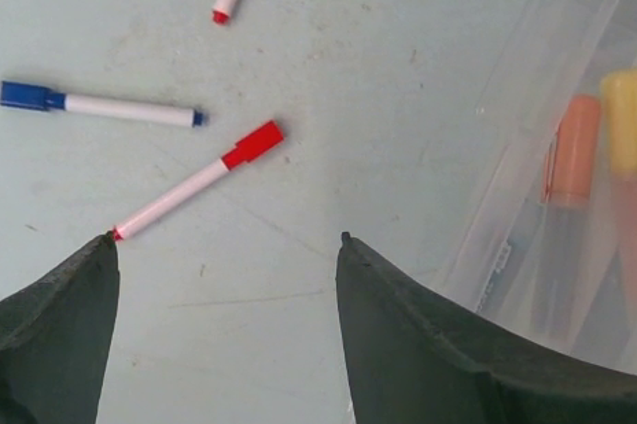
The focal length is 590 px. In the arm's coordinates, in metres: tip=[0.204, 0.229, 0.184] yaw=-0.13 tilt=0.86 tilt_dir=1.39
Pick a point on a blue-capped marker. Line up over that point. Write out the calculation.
Blue-capped marker: at (19, 95)
Spot straight below the gripper: (207, 201)
Error right in the picture ≈ -0.097 m
Error up in the picture ≈ 0.055 m
Picture right, in the arm's axes = (cos(yaw), sin(yaw)) = (cos(-0.13), sin(-0.13)) = (0.992, -0.130)
Picture up, in the arm's axes = (-sin(yaw), cos(yaw)) = (0.130, 0.992)
Move = error right × picture right + error up × picture up = -0.097 × (0.992, -0.130) + 0.055 × (0.130, 0.992) = (-0.089, 0.067) m
Goal = tip + move = (0.204, 0.229) + (-0.089, 0.067) = (0.115, 0.296) m
Distance to move = √((-0.089)² + 0.067²) = 0.111 m
Already lined up (within 0.02 m)? 0.111 ≥ 0.02, so no
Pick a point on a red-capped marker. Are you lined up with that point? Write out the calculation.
Red-capped marker: at (265, 136)
Spot straight below the gripper: (207, 201)
Error right in the picture ≈ 0.030 m
Error up in the picture ≈ 0.035 m
Picture right, in the arm's axes = (cos(yaw), sin(yaw)) = (cos(-0.13), sin(-0.13)) = (0.992, -0.130)
Picture up, in the arm's axes = (-sin(yaw), cos(yaw)) = (0.130, 0.992)
Move = error right × picture right + error up × picture up = 0.030 × (0.992, -0.130) + 0.035 × (0.130, 0.992) = (0.034, 0.031) m
Goal = tip + move = (0.204, 0.229) + (0.034, 0.031) = (0.238, 0.260) m
Distance to move = √(0.034² + 0.031²) = 0.046 m
Lined up (within 0.02 m)? 0.046 ≥ 0.02, so no
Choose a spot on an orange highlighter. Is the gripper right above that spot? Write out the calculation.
Orange highlighter: at (633, 88)
Spot straight below the gripper: (207, 201)
Error right in the picture ≈ 0.170 m
Error up in the picture ≈ 0.052 m
Picture right, in the arm's axes = (cos(yaw), sin(yaw)) = (cos(-0.13), sin(-0.13)) = (0.992, -0.130)
Picture up, in the arm's axes = (-sin(yaw), cos(yaw)) = (0.130, 0.992)
Move = error right × picture right + error up × picture up = 0.170 × (0.992, -0.130) + 0.052 × (0.130, 0.992) = (0.175, 0.029) m
Goal = tip + move = (0.204, 0.229) + (0.175, 0.029) = (0.379, 0.258) m
Distance to move = √(0.175² + 0.029²) = 0.177 m
Lined up (within 0.02 m)? 0.177 ≥ 0.02, so no
